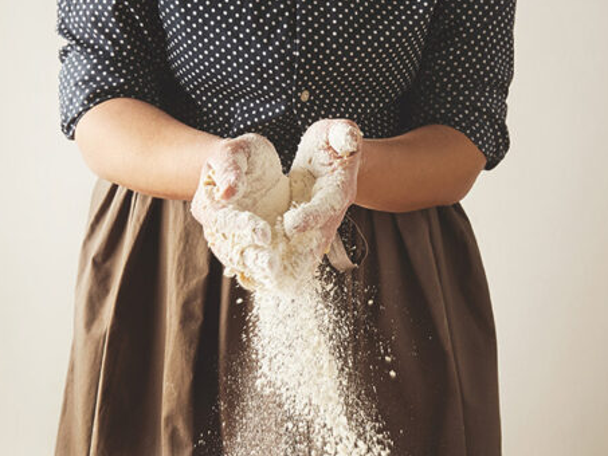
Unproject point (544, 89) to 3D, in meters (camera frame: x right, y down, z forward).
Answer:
(0.57, -0.33, 2.28)

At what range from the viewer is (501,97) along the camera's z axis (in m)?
1.34

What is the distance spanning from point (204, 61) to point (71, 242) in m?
1.11

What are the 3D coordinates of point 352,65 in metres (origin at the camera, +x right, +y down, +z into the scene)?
(0.06, -0.21, 1.26)

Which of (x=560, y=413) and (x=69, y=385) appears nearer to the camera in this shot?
(x=69, y=385)

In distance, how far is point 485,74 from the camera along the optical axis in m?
1.31

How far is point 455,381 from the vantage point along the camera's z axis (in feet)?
4.21

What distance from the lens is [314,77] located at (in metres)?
1.25

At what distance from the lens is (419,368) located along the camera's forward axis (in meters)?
1.29

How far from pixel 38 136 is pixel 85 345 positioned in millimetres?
1059

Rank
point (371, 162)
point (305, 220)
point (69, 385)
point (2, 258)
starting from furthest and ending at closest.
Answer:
point (2, 258) → point (69, 385) → point (371, 162) → point (305, 220)

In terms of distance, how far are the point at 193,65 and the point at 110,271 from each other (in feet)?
1.03

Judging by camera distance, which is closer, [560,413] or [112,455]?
[112,455]

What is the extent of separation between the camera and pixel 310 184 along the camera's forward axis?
3.32 ft

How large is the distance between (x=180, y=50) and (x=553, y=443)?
60.3 inches

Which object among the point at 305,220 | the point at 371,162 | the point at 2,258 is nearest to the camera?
the point at 305,220

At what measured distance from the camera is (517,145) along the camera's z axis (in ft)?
7.47

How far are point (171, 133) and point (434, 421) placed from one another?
527 mm

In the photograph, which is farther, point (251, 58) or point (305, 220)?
point (251, 58)

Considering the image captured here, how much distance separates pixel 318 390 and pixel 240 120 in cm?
39

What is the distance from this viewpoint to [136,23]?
126cm

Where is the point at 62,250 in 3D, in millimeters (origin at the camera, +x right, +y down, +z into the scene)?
(-575, 53, 2257)

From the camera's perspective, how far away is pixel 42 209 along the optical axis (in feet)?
7.38
